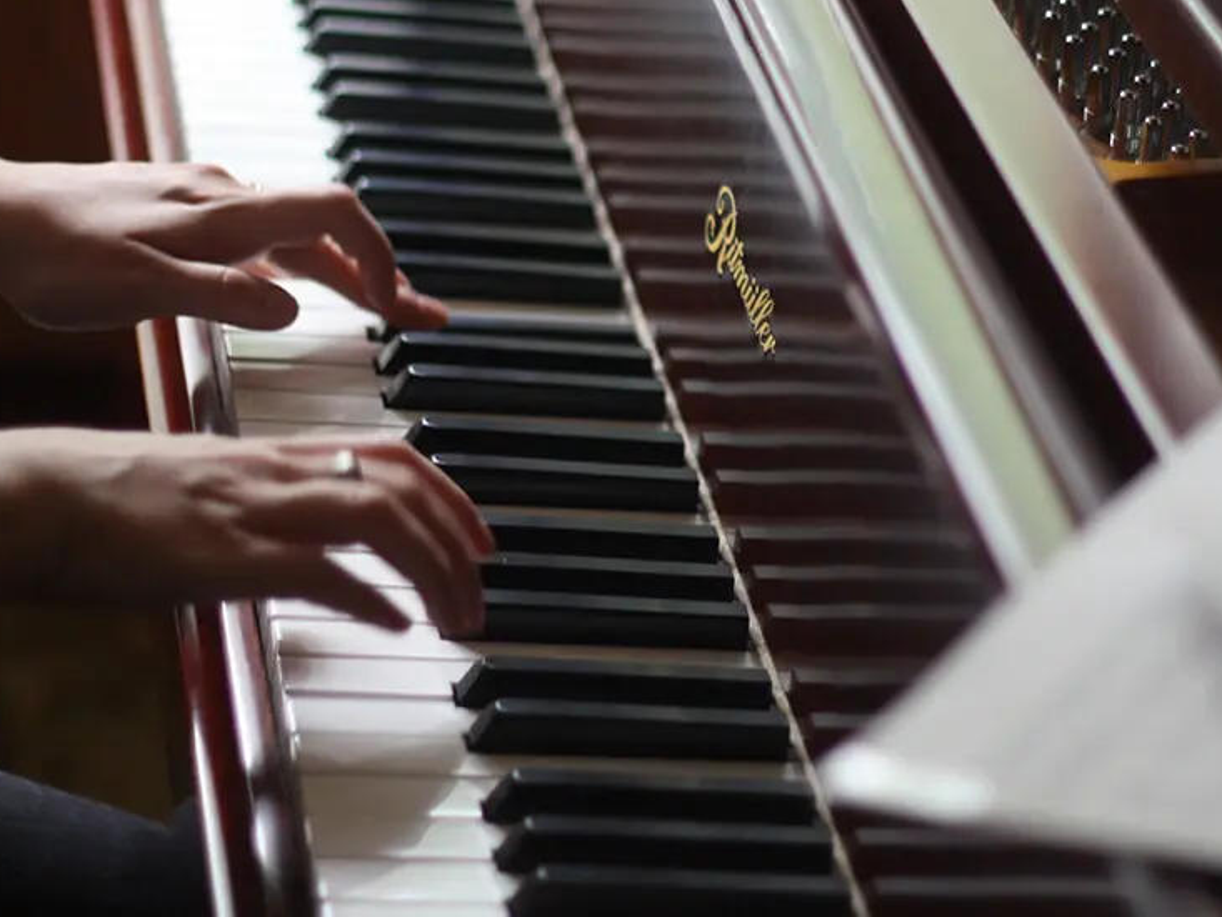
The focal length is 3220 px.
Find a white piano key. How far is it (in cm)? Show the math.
Pixel: (397, 817)
Endpoints: (305, 811), (504, 831)
Span in the image = √((504 − 305)² + (831 − 811)²) = 200 px
True span ≈ 5.2 cm
Distance = focal length × true span ÷ span in the image = 3220 × 5.2 ÷ 200 = 83.7 cm
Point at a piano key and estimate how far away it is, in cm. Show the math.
Pixel: (649, 796)
Endpoints: (490, 796), (816, 804)
Span in the image = √((816 − 490)² + (804 − 796)²) = 326 px
True span ≈ 8.6 cm
Distance = focal length × true span ÷ span in the image = 3220 × 8.6 ÷ 326 = 84.9 cm
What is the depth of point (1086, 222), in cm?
85.9
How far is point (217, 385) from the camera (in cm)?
101.6
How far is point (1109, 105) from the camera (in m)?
1.020
